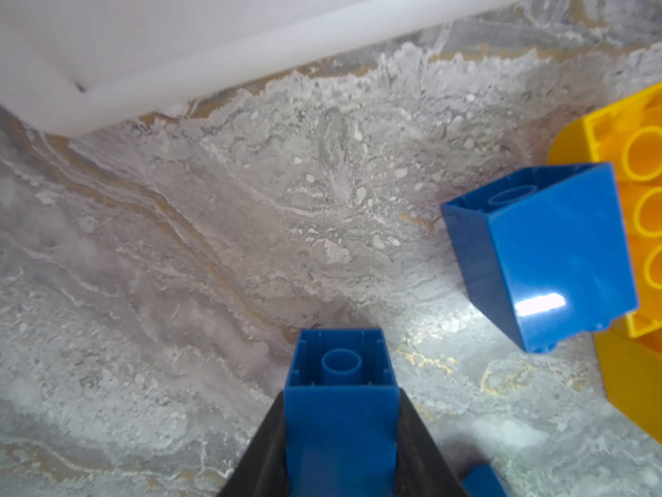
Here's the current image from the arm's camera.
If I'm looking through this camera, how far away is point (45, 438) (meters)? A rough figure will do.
0.12 meters

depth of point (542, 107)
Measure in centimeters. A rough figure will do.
9 centimeters

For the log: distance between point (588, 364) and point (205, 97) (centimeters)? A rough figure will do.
17 centimeters

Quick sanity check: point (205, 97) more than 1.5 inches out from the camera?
yes

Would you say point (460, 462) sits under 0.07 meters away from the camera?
no

